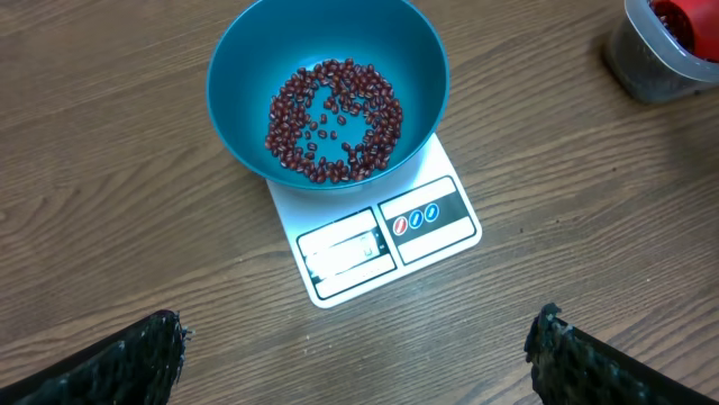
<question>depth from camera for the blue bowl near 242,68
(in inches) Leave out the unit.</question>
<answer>11.1</answer>
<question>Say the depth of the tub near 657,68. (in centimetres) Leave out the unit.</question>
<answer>29.7</answer>
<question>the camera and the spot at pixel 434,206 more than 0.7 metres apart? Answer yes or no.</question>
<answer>No.</answer>
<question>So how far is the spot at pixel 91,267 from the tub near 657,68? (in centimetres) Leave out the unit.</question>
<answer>51.2</answer>
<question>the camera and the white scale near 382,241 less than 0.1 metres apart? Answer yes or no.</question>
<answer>No.</answer>
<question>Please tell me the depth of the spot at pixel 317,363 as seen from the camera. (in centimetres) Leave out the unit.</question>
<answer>29.1</answer>
